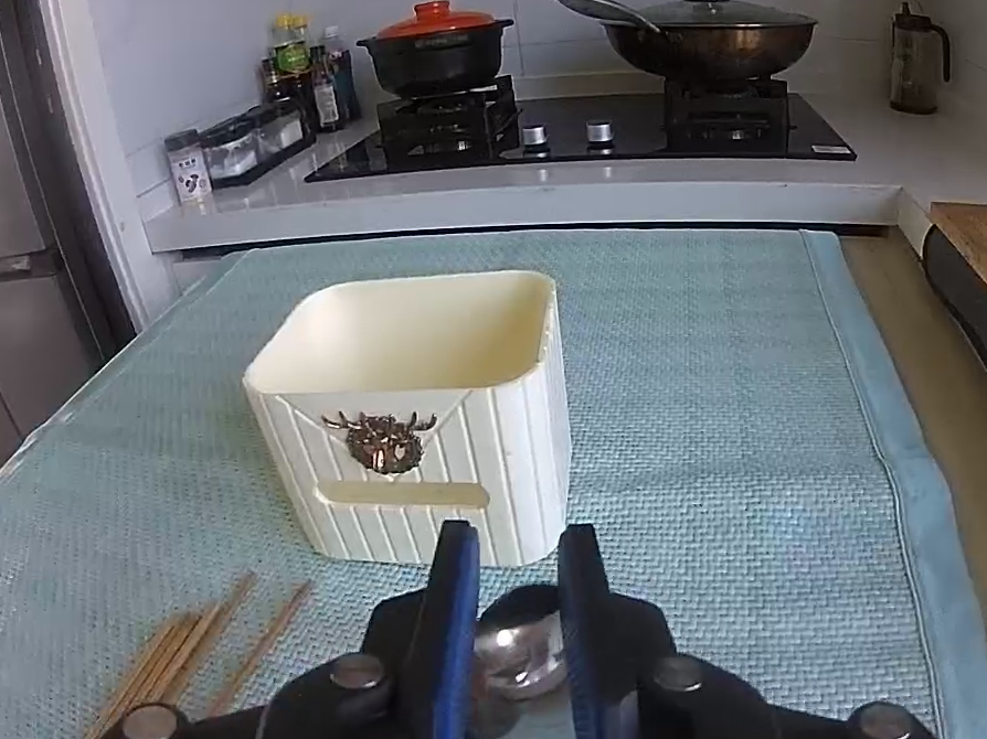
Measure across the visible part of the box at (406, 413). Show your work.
True span ≈ 17.8 cm
Opposite edges: (396, 280), (418, 563)
Span in the image = √((418 - 396)² + (563 - 280)²) = 284 px
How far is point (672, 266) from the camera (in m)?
0.673
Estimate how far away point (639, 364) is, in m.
0.535
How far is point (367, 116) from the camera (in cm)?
132.9
